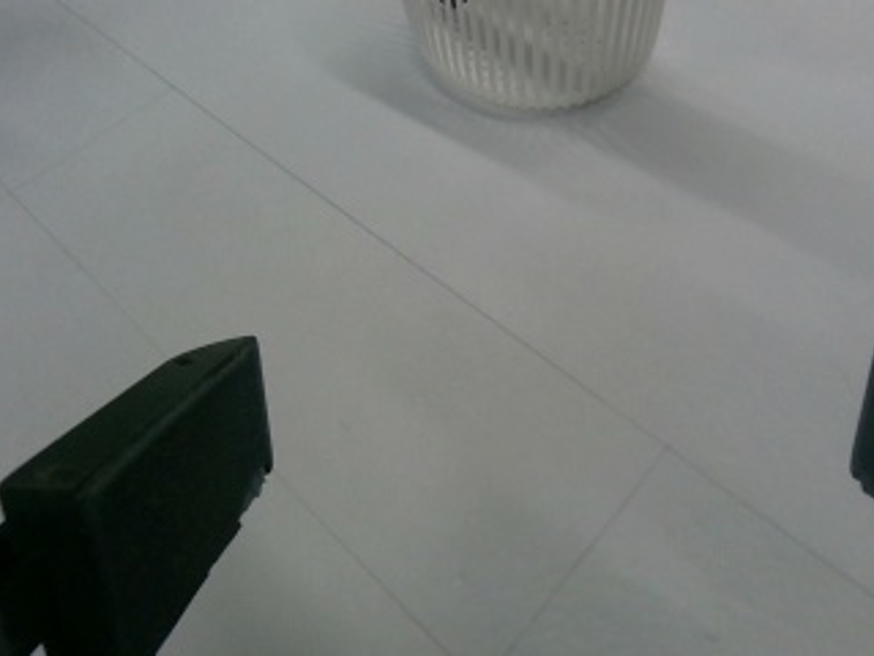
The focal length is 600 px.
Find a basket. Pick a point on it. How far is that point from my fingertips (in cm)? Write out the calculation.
Where the fingertips would meet: at (551, 362), depth ≈ 11.2 cm
Basket: at (536, 50), depth ≈ 24.6 cm
Forward = object depth - fingertip depth = 24.6 - 11.2 = 13.4 cm
Right of the fingertips ≈ 0.5 cm
Down from the fingertips ≈ -12.1 cm
Distance = √(forward² + right² + down²) = √(13.4² + 0.5² + (-12.1)²) = 18.1 cm
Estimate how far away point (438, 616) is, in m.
0.178
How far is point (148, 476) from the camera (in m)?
0.063
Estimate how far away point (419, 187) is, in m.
0.263
